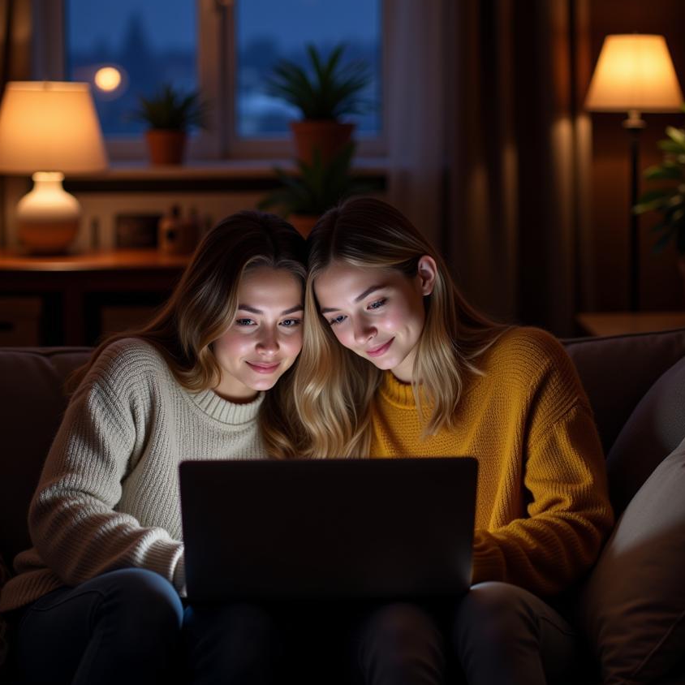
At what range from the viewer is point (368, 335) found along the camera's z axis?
186 cm

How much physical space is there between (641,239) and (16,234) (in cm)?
235

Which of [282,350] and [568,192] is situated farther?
[568,192]

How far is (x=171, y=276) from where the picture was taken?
3.80m

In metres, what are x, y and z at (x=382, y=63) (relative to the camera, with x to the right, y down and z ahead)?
(0.16, -1.12, 4.59)

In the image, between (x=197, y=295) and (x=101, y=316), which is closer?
(x=197, y=295)

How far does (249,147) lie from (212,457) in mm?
2852

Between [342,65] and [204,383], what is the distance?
297 cm

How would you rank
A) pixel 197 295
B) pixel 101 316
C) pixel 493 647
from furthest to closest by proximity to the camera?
1. pixel 101 316
2. pixel 197 295
3. pixel 493 647

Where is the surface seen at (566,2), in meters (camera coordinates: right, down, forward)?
(0.81, -1.22, 4.14)

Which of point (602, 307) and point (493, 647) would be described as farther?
point (602, 307)

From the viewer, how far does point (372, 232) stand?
1867 millimetres

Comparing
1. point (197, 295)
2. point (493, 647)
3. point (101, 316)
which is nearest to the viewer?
point (493, 647)

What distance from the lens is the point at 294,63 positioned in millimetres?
4565

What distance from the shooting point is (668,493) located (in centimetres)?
163

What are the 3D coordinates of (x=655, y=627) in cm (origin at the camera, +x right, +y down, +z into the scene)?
(42, 38, 155)

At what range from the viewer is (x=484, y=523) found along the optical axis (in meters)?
1.87

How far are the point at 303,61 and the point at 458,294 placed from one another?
9.33ft

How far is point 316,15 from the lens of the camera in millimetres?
4607

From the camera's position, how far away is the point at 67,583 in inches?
66.7

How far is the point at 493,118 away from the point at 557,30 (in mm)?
385

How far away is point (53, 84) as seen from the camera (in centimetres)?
387

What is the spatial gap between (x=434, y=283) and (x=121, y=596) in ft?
2.43
